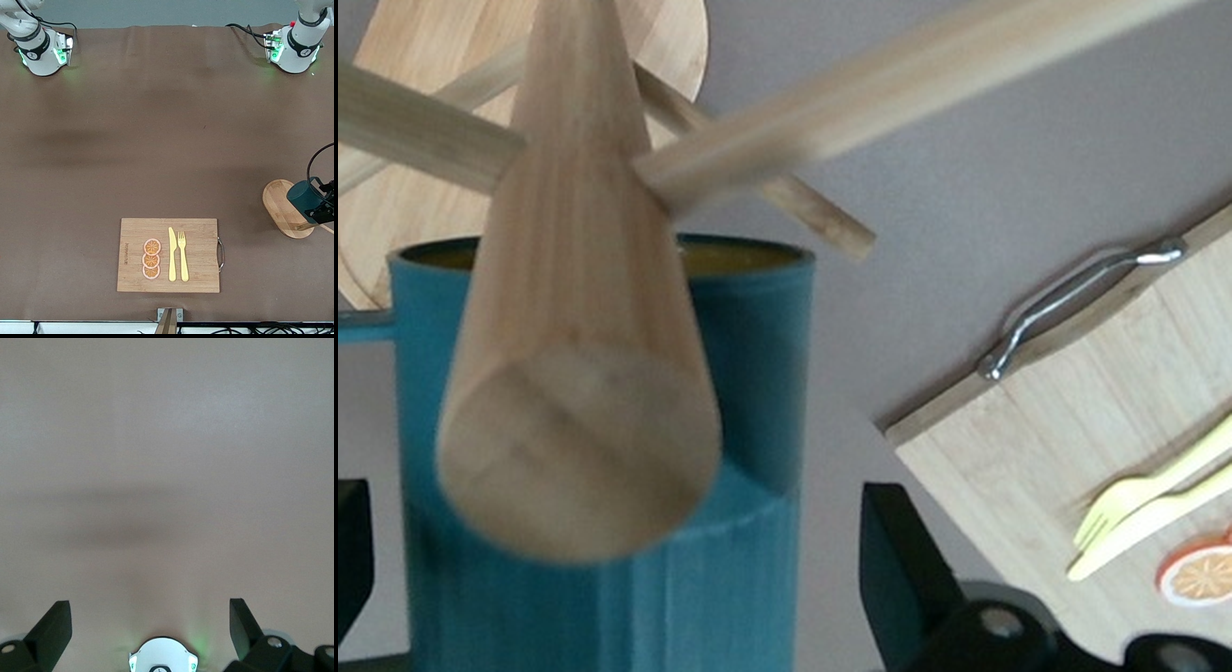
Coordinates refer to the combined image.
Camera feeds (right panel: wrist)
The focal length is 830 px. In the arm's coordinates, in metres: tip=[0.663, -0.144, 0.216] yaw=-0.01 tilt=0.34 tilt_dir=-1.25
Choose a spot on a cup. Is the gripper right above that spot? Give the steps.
Cup: pixel (623, 637)
Spot straight below the gripper: (582, 160)
Gap right in the image ≈ -0.001 m
Gap up in the image ≈ 0.027 m (measured parallel to the ground, though from here the point appears below the landing spot)
Image right, in the arm's axes = (cos(yaw), sin(yaw)) = (cos(-0.01), sin(-0.01)) = (1.000, -0.010)
Image up, in the arm's axes = (-sin(yaw), cos(yaw)) = (0.010, 1.000)
Move = gap right · image right + gap up · image up = -0.001 · (1.000, -0.010) + 0.027 · (0.010, 1.000) = (-0.001, 0.027) m
Goal = tip + move = (0.663, -0.144) + (-0.001, 0.027) = (0.662, -0.117) m
Distance to move = √((-0.001)² + 0.027²) = 0.027 m
Lined up (within 0.02 m)? 0.027 ≥ 0.02, so no
